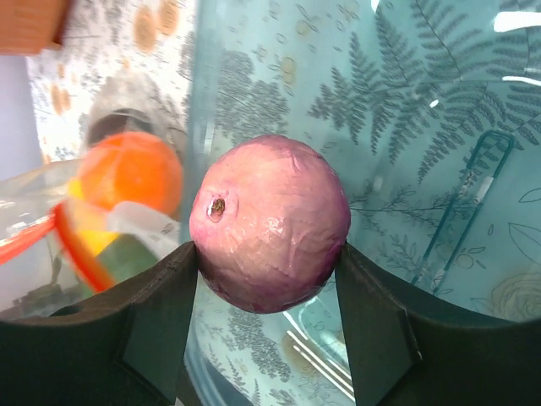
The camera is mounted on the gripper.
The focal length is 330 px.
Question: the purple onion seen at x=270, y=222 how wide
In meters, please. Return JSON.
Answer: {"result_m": 0.061}

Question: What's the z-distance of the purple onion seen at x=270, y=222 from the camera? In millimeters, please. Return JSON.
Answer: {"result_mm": 115}

